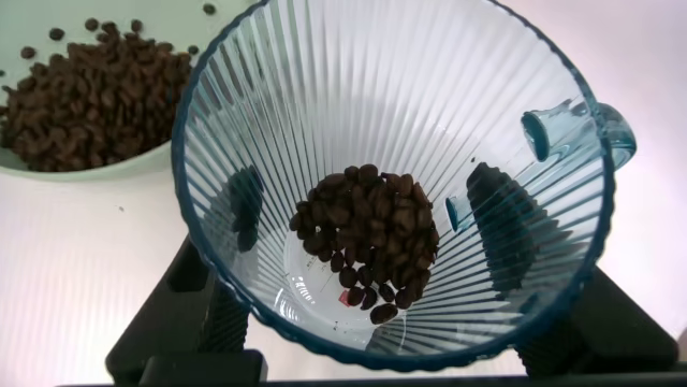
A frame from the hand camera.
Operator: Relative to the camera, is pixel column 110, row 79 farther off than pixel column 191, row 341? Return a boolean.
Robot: True
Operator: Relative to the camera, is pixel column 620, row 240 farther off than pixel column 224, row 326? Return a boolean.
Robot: True
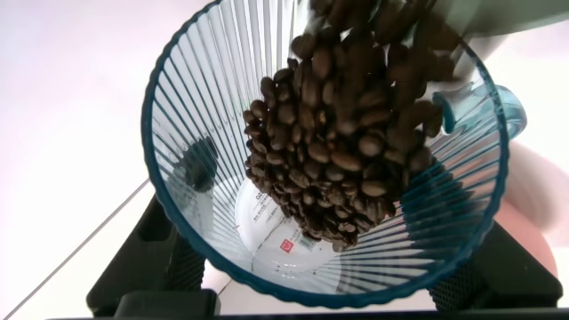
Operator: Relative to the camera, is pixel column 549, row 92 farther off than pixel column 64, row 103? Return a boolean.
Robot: False
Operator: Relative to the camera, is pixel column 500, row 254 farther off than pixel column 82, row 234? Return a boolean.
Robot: False
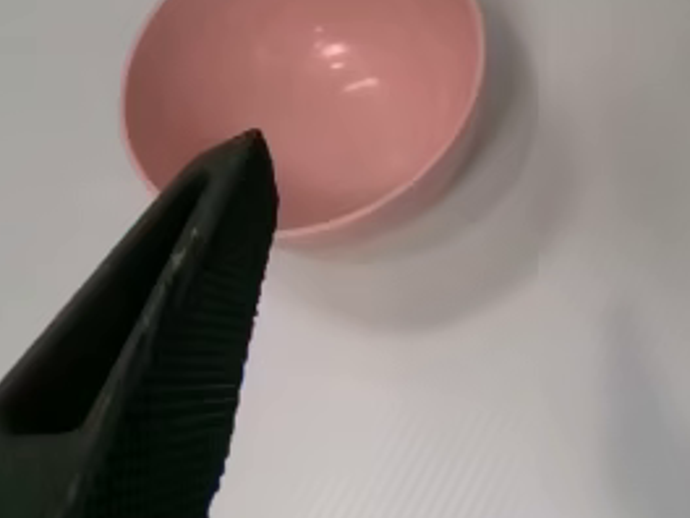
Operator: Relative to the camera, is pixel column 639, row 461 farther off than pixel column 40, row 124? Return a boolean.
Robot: False
